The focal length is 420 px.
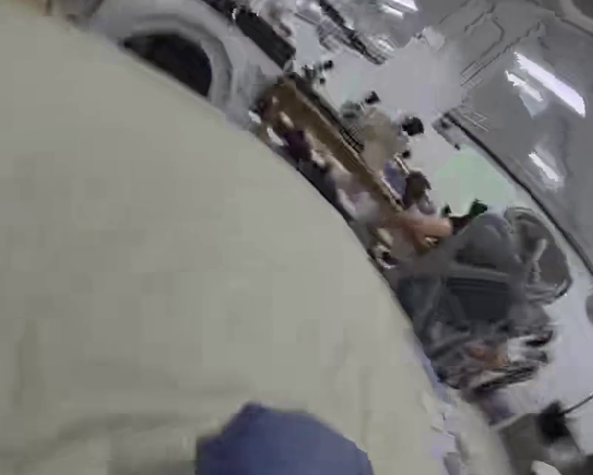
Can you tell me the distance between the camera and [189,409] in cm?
20.3

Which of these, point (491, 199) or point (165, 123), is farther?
point (491, 199)

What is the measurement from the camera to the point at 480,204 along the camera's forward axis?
4.47 m

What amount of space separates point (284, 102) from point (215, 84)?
0.867 ft

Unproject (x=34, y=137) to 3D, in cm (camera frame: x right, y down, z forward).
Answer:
(-18.8, -8.9, 27.5)

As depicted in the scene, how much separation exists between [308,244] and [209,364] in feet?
1.58

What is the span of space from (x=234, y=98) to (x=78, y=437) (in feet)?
4.48

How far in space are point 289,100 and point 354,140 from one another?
0.36 metres

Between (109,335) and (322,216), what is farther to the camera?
(322,216)

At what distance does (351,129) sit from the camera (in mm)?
1701

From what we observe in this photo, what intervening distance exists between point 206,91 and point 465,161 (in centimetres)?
493.1

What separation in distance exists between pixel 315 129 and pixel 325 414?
135.1cm

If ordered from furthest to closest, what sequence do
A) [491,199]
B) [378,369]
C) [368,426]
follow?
[491,199], [378,369], [368,426]

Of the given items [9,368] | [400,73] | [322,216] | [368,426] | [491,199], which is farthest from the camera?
[400,73]

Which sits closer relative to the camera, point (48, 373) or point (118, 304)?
point (48, 373)

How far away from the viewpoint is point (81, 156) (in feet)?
1.01

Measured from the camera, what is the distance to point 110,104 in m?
0.46

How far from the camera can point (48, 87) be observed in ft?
1.20

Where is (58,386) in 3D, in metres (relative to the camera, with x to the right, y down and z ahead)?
(-0.098, 0.059, 0.145)

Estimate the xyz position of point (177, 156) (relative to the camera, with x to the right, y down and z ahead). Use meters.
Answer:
(-0.138, -0.102, 0.498)

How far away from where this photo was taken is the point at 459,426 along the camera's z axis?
2.765 ft

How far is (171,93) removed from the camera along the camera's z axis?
78.7 cm

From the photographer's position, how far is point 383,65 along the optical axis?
6819 millimetres
